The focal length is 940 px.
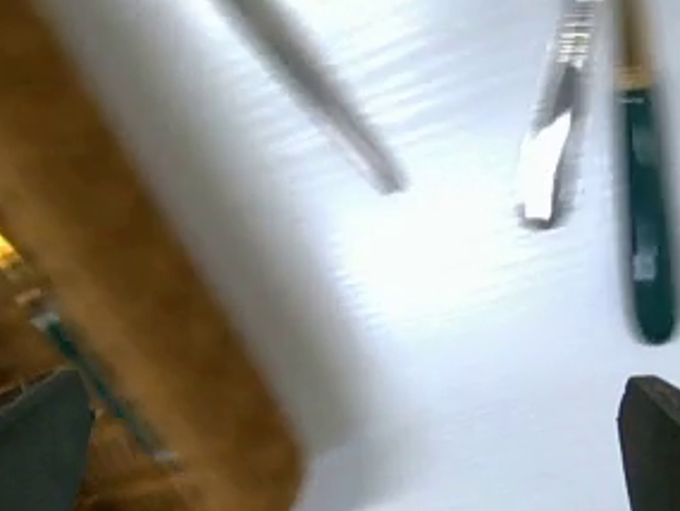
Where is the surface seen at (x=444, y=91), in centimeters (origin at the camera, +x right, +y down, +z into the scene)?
(3.0, -4.7, 26.7)

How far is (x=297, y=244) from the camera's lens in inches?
12.02

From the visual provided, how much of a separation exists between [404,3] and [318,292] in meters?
0.101

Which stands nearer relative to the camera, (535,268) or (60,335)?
(535,268)

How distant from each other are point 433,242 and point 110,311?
0.100 meters

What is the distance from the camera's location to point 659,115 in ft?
0.830

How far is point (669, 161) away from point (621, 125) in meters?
0.019

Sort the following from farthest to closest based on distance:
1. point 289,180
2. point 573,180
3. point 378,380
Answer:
1. point 378,380
2. point 289,180
3. point 573,180

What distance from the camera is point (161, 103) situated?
291mm

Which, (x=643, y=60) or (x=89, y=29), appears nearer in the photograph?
(x=643, y=60)

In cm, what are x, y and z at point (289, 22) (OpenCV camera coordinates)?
(-1.4, -6.6, 26.8)

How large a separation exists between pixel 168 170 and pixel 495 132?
105 mm

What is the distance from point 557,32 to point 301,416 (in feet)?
0.547

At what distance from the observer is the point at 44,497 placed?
0.440 feet

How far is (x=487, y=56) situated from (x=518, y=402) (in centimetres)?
12.2

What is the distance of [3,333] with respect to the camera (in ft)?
1.108

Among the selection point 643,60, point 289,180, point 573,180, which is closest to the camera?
point 643,60

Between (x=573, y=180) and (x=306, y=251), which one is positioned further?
(x=306, y=251)

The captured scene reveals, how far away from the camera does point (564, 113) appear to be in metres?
0.261

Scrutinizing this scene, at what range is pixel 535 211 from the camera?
0.279m

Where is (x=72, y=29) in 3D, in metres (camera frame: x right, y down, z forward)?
(-0.080, -0.067, 0.285)

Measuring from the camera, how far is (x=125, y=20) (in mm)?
280

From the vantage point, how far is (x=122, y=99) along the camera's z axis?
0.962ft
